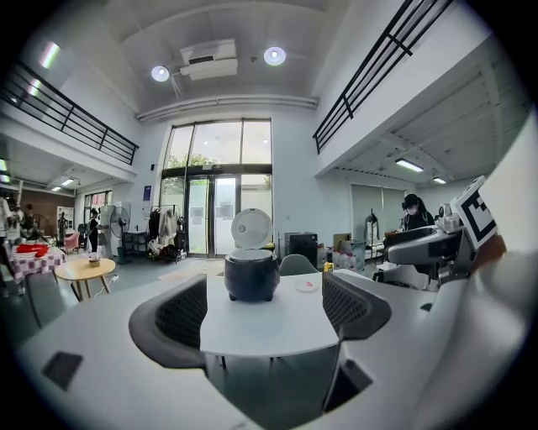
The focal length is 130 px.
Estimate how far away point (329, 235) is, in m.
3.58
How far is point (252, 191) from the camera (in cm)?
377.6
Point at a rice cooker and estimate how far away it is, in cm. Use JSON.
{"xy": [250, 268], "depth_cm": 55.1}
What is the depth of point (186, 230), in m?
3.53
